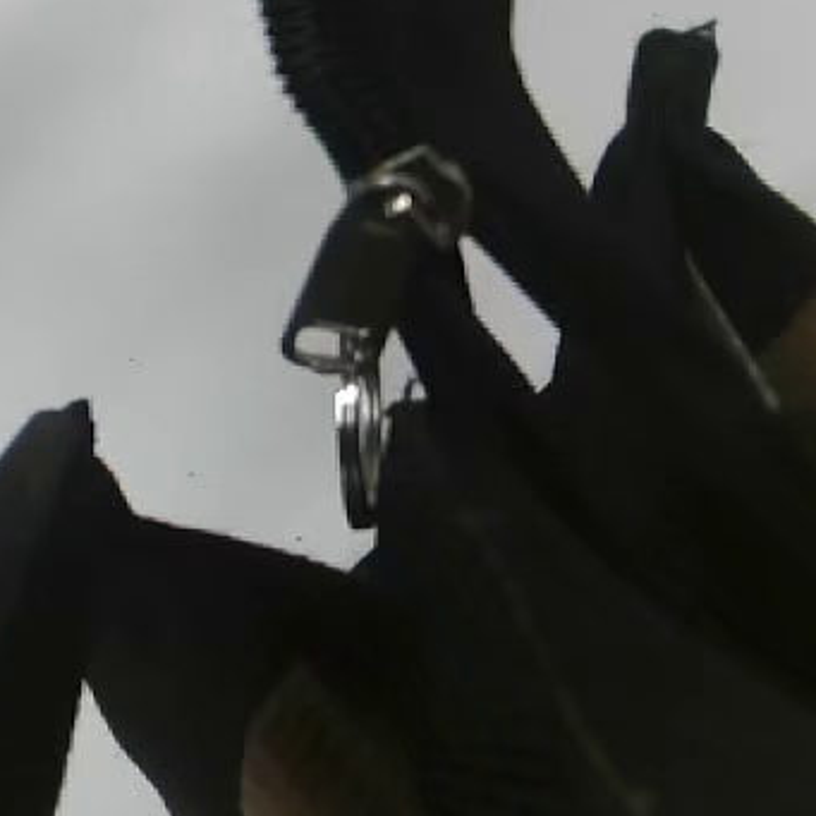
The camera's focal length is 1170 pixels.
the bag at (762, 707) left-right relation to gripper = right
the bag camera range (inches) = 3
